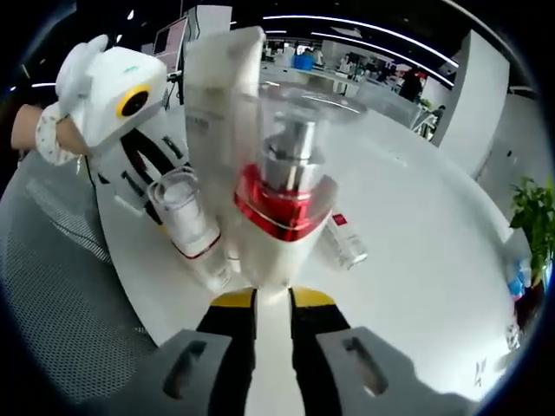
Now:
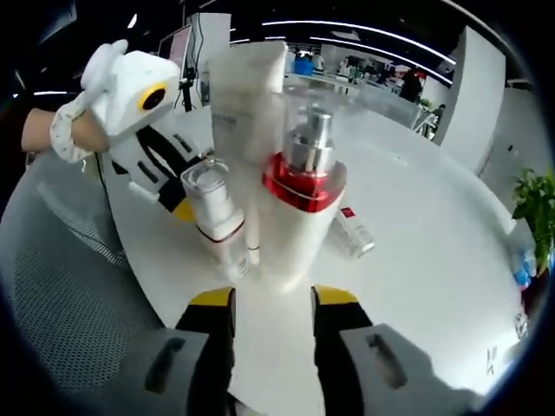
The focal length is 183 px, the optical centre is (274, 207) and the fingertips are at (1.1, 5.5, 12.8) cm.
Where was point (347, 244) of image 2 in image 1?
[336, 254]
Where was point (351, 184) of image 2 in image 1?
[347, 186]
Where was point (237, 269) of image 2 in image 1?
[217, 281]
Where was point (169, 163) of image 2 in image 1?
[158, 169]
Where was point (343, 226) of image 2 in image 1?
[334, 234]
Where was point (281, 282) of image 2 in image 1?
[265, 294]
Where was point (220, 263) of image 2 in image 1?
[199, 275]
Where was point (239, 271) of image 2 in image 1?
[220, 282]
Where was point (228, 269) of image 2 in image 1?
[207, 281]
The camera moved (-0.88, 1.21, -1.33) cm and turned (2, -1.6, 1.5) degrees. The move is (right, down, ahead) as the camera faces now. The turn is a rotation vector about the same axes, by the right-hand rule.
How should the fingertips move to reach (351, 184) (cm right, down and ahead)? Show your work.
Match in image 1: (347, 186)
Lens distortion: small
Corrected for the turn = (347, 186) rotated by (-2, 1.6, -1.5) degrees = (352, 190)
Shift in y = 190 - 184 = 6 px, too small to triangulate
Estimated depth ≈ 29.6 cm
Right of the camera ≈ 13.5 cm
Down from the camera ≈ -4.0 cm
Offset = (right, down, depth) - fingertips = (13.5, -4.0, 29.6) - (1.1, 5.5, 12.8) = (12.4, -9.5, 16.8) cm
Between the fingers? no
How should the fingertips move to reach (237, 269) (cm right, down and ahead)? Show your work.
Match in image 1: (217, 281)
Lens distortion: too large to triangulate
Estimated depth ≈ 15.2 cm
Right of the camera ≈ -3.3 cm
Down from the camera ≈ 5.6 cm
Offset = (right, down, depth) - fingertips = (-3.3, 5.6, 15.2) - (1.1, 5.5, 12.8) = (-4.4, 0.1, 2.4) cm
Between the fingers? no
